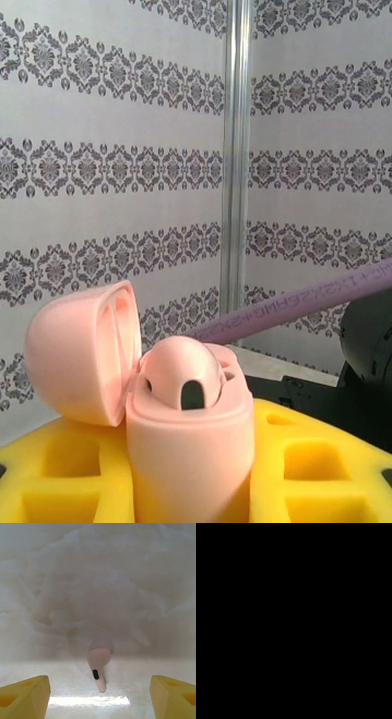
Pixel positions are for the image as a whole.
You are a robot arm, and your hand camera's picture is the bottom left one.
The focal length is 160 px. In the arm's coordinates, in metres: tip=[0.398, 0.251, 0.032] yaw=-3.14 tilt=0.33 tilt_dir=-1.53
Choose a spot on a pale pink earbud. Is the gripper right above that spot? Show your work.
Pale pink earbud: at (99, 667)
Where the gripper would land: (100, 675)
Offset right in the image ≈ -0.001 m
Offset up in the image ≈ 0.004 m
Image right, in the arm's axes = (cos(yaw), sin(yaw)) = (cos(-3.14), sin(-3.14)) = (-1.000, -0.002)
Image up, in the arm's axes = (-sin(yaw), cos(yaw)) = (0.002, -1.000)
Move = offset right × image right + offset up × image up = -0.001 × (-1.000, -0.002) + 0.004 × (0.002, -1.000) = (0.001, -0.004) m
New position = tip + move = (0.398, 0.251) + (0.001, -0.004) = (0.399, 0.247) m
Length of the move = √(0.001² + (-0.004)²) = 0.004 m
Lined up (within 0.02 m)? 0.004 < 0.02, so yes
